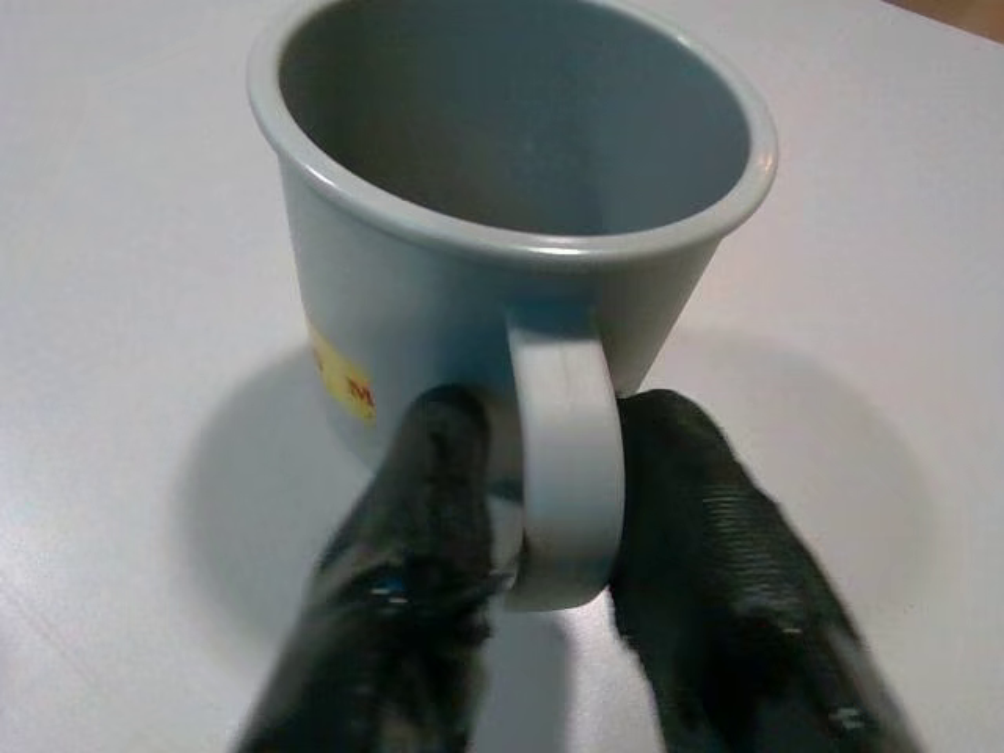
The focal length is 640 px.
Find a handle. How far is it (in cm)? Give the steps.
Location: (570, 424)
Edge pixels: (565, 308), (565, 606)
Size in pixels = 606 - 308 = 298 px
True size: about 3.7 cm
Depth = focal length * true size / size in pixels = 640 * 3.7 / 298 = 7.9 cm
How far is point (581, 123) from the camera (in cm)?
13.9
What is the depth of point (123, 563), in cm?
14.0
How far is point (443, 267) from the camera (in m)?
0.080
